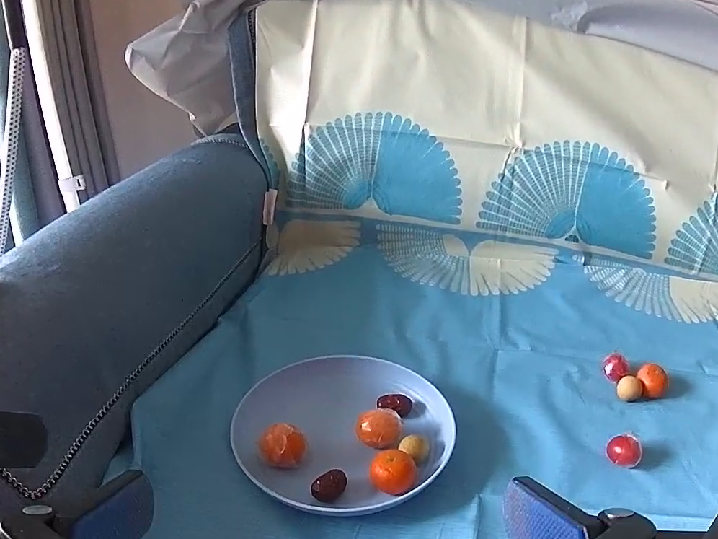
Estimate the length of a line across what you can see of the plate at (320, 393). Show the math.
True size ~ 20.0 cm
Opposite edges: (231, 435), (455, 435)
Apparent size = 455 - 231 = 224 px
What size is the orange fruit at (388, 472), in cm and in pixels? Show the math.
True size ~ 4.0 cm
Opposite edges: (368, 472), (417, 472)
Apparent size = 417 - 368 = 49 px
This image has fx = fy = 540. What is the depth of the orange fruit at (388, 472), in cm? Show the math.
Depth = focal length * true size / apparent size = 540 * 4.0 / 49 = 44.1 cm
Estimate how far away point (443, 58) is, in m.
0.683
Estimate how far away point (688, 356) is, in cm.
55.7
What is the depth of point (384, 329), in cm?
64.6
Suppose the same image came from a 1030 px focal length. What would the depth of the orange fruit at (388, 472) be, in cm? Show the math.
Depth = focal length * true size / apparent size = 1030 * 4.0 / 49 = 84.1 cm
